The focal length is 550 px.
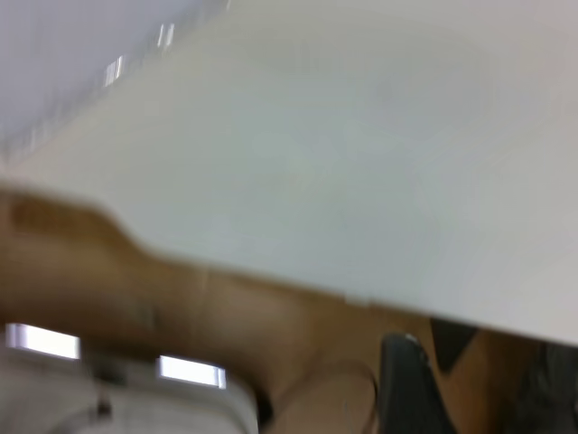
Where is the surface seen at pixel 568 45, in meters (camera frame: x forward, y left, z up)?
(0.437, -0.224, 0.139)

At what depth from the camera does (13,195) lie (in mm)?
416

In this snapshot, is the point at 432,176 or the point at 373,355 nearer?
the point at 432,176

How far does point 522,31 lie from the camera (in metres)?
0.436

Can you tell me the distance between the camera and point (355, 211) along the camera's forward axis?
1.388 feet

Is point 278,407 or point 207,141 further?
point 278,407

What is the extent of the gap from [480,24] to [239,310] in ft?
1.409

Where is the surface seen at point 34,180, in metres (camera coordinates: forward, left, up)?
(0.417, 0.187, 0.031)

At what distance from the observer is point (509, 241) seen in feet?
1.396

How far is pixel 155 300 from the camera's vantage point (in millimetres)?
657

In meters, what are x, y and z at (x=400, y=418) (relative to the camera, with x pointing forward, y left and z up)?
(0.091, -0.019, -0.032)

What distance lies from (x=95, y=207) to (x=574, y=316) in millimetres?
374

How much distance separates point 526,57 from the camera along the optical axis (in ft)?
1.427

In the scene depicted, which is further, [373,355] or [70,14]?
[373,355]

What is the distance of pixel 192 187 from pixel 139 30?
128mm

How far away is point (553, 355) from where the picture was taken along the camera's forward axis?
739mm

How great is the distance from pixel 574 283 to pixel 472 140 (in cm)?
13.4

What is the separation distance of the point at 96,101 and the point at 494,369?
64.2cm

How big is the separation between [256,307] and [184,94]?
1.143 ft

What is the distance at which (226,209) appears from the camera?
1.376ft

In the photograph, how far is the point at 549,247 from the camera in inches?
16.78
